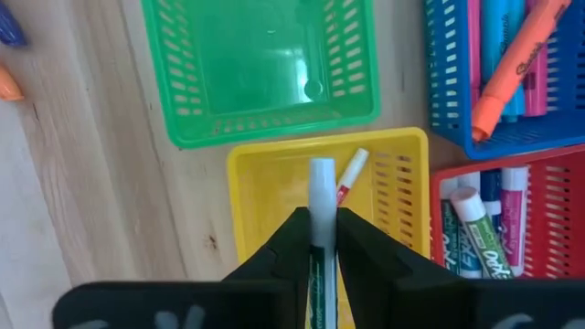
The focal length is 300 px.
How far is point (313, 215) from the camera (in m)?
0.098
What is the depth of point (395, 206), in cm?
20.2
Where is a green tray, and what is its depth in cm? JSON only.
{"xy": [265, 128], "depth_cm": 15.8}
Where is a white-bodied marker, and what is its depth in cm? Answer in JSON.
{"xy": [321, 197], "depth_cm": 9.8}
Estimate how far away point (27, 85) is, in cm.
18.6
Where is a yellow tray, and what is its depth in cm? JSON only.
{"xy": [265, 197], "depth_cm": 21.8}
